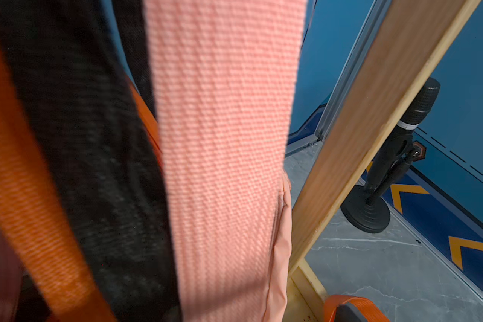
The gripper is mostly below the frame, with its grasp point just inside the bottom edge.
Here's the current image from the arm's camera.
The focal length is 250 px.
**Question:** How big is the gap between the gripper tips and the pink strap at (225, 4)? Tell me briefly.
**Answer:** About 9.4 centimetres from the pink strap at (225, 4).

